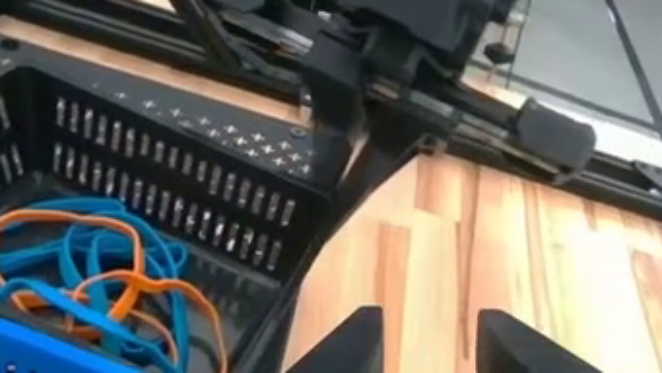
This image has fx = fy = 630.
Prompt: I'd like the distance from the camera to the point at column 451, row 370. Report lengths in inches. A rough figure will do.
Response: 18in

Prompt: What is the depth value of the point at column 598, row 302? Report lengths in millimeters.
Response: 549mm

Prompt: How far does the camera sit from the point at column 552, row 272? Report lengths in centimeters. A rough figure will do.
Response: 56cm

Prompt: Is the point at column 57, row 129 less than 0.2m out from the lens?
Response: no

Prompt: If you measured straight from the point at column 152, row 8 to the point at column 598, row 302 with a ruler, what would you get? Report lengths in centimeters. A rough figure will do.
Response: 54cm

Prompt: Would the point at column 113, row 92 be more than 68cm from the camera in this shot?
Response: no

